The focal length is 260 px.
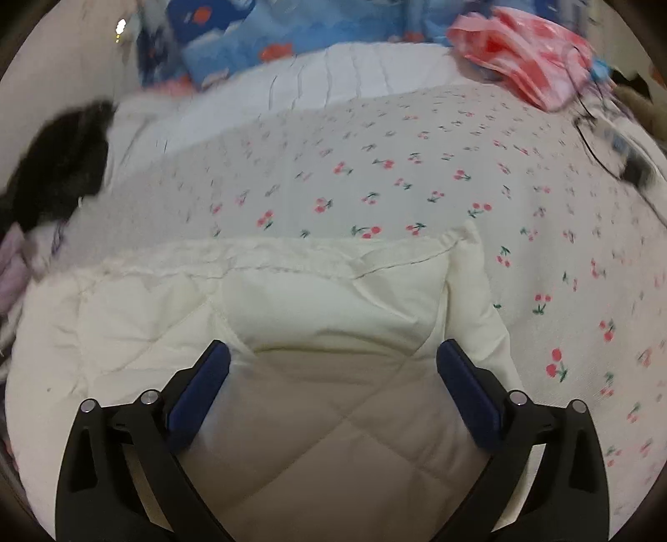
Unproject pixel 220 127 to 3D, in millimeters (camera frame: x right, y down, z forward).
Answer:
(-180, -228, 334)

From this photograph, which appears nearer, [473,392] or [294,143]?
[473,392]

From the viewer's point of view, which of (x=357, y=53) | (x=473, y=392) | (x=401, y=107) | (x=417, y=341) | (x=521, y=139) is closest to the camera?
(x=473, y=392)

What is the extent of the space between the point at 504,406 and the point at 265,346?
113 millimetres

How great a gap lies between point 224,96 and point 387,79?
30.6 centimetres

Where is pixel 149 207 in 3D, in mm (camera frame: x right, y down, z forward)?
(-223, -75, 244)

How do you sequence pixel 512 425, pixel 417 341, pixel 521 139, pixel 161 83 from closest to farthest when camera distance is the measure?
pixel 512 425, pixel 417 341, pixel 521 139, pixel 161 83

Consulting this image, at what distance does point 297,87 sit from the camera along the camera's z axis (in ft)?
1.10

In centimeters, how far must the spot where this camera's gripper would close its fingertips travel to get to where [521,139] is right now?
27.0

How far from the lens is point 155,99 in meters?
0.47

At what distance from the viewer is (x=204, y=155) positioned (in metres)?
0.28

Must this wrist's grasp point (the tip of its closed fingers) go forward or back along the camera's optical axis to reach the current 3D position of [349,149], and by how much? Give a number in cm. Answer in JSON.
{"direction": "forward", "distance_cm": 7.7}

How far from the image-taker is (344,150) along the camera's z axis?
207mm

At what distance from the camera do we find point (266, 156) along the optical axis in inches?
9.34

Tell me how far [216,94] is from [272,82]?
0.15m

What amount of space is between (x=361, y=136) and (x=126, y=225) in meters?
0.30

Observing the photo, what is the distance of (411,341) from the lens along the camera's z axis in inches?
4.52

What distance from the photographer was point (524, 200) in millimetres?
142

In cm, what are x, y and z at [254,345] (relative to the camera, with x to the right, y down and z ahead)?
(-4.1, 4.1, 12.7)

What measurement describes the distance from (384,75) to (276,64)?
0.26 meters

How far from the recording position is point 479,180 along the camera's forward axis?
0.16 meters

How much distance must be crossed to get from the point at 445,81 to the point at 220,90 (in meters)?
0.44

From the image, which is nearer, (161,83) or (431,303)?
(431,303)

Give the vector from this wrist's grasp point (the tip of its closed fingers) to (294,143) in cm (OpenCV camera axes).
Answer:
(-4.1, -16.7, 11.1)

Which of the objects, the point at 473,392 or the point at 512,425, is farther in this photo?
the point at 473,392

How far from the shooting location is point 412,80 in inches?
12.20

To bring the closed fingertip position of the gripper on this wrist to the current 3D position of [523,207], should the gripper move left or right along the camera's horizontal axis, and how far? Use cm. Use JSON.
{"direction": "right", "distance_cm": 13.3}
